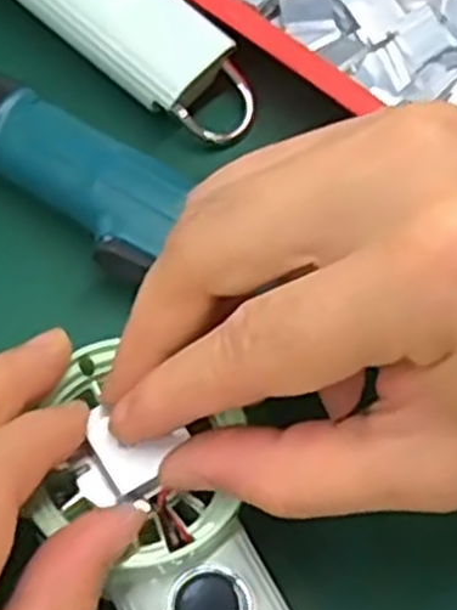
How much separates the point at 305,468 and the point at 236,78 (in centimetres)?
19.5

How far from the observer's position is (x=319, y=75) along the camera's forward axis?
332 millimetres

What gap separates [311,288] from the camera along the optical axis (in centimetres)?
17.5

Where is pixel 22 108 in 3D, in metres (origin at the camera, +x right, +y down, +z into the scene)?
(-0.072, -0.069, 0.309)

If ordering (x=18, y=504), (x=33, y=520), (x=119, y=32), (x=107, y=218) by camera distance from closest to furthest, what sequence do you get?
(x=18, y=504) < (x=33, y=520) < (x=107, y=218) < (x=119, y=32)

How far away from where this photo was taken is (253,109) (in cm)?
34.9

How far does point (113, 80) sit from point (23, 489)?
20.4 cm

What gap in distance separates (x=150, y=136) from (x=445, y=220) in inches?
7.97

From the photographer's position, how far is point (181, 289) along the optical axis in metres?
0.21

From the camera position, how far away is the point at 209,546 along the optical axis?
0.768 feet

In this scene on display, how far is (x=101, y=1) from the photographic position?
33.6 cm

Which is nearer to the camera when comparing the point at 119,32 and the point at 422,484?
the point at 422,484

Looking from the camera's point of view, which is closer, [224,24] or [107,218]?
[107,218]

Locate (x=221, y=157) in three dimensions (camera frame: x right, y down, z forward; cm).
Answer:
(-0.3, -5.7, 34.7)

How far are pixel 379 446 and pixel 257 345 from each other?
36 millimetres

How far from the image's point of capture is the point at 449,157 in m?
0.17

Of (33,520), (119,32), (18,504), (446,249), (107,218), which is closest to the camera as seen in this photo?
(446,249)

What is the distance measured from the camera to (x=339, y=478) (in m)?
0.20

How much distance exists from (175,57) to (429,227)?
19.7 cm

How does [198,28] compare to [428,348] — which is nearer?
[428,348]

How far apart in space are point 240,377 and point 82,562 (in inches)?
2.31

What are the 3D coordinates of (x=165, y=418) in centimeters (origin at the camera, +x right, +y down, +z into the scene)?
(-1.5, 2.7, 20.8)

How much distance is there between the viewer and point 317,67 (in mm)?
333
